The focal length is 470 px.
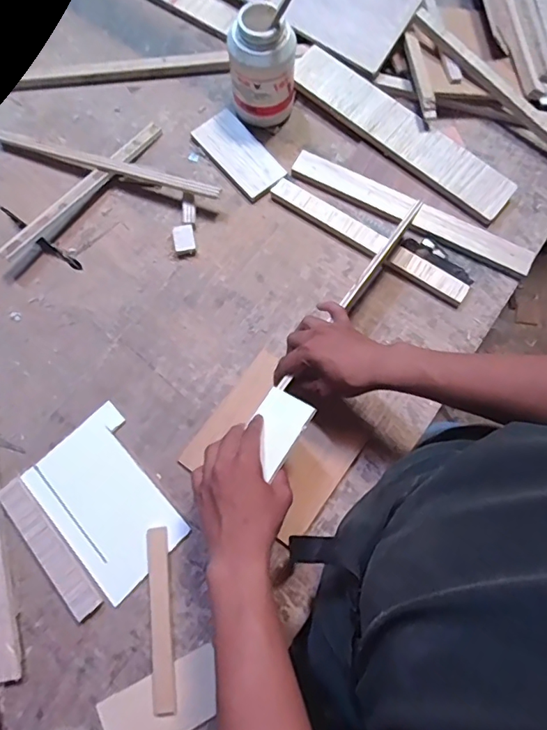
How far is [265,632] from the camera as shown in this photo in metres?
0.395

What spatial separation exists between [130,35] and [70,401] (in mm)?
664

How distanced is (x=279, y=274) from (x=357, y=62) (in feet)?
1.275

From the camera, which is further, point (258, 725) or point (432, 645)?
point (258, 725)

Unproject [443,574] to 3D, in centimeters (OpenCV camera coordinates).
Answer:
(9.8, 12.0, 28.4)

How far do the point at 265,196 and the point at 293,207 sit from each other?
4.8 cm

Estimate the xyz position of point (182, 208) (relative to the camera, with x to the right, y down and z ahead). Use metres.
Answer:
(-0.139, -0.243, 0.713)

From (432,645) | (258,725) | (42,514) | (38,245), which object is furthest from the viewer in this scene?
(38,245)

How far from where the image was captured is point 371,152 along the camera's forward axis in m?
0.732

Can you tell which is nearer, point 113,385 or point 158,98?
point 113,385

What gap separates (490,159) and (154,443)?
26.98 inches

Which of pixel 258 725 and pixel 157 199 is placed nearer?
pixel 258 725

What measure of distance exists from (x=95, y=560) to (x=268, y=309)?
1.286ft

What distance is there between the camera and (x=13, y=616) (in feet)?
1.943

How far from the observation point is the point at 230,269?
704 millimetres

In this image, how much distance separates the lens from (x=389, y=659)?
30.4cm

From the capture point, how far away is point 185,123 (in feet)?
2.485

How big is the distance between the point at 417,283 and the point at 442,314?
58 mm

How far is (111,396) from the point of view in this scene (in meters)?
0.657

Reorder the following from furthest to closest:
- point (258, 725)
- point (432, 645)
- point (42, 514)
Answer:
1. point (42, 514)
2. point (258, 725)
3. point (432, 645)

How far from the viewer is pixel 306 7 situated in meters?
0.762

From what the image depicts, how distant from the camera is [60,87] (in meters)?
0.782

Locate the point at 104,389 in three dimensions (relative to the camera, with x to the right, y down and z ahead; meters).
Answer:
(-0.233, 0.031, 0.659)
